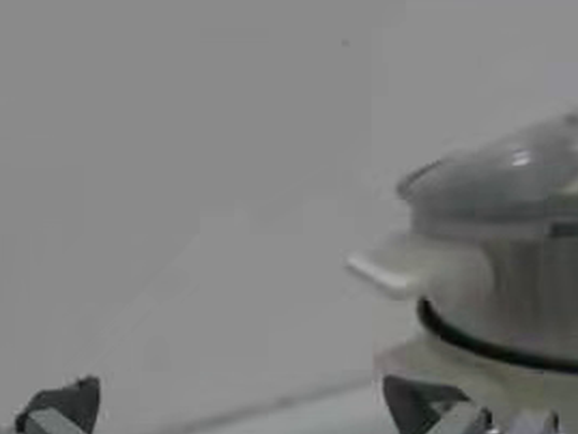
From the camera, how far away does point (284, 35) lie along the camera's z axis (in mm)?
646

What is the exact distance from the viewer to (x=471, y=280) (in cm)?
30.7

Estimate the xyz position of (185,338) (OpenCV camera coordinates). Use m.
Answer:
(-0.099, 0.115, 0.660)

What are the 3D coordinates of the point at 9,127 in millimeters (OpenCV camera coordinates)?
(-251, -80, 608)

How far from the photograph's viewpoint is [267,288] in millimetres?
670

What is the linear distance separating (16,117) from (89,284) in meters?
0.165

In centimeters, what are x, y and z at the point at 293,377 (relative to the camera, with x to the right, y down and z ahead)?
(0.2, 15.4, 68.5)

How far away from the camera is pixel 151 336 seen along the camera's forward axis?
2.144 ft

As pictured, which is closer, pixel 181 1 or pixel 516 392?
pixel 516 392

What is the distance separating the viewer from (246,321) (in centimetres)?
67.0

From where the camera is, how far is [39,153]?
0.615 metres

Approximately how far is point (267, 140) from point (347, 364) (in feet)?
0.751

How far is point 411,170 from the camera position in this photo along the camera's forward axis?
26.99 inches

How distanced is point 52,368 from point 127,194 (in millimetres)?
178

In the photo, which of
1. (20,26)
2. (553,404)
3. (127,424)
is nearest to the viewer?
(553,404)

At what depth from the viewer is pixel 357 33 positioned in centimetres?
66.0

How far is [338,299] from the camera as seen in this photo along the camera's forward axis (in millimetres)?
685

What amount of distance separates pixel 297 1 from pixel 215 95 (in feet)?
0.369

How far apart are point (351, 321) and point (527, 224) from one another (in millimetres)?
417

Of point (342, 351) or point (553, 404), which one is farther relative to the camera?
point (342, 351)

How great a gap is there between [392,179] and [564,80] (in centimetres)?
19.1

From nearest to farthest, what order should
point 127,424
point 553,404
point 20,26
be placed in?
point 553,404 → point 20,26 → point 127,424

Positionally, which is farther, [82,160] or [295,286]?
[295,286]
